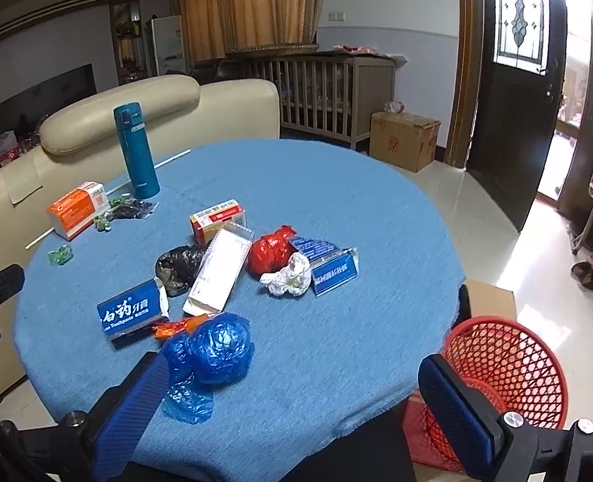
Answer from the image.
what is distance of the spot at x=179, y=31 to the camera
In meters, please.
3.522m
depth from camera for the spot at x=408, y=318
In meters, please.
0.344m
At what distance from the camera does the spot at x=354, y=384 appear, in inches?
10.9in
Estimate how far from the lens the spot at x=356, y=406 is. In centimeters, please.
26.1cm
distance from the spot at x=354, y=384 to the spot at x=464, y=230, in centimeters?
159.9cm
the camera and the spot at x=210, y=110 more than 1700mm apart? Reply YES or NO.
NO
